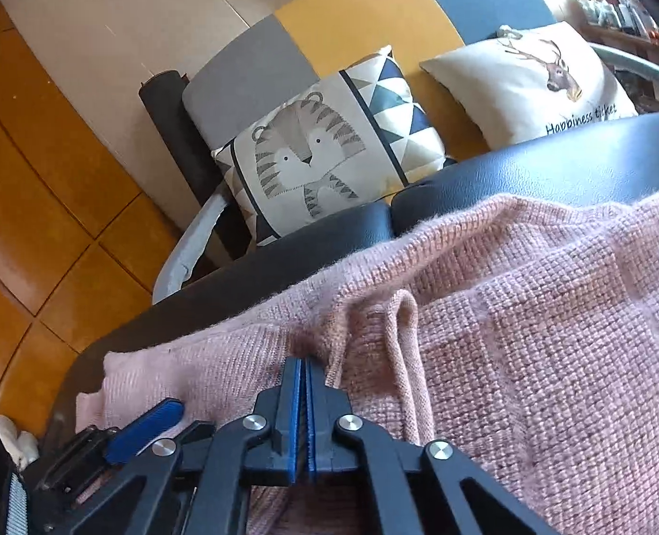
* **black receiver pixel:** Not visible.
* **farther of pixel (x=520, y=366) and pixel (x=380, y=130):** Pixel (x=380, y=130).
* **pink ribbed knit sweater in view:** Yep.
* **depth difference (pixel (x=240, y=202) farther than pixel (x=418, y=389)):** 58.7 cm.
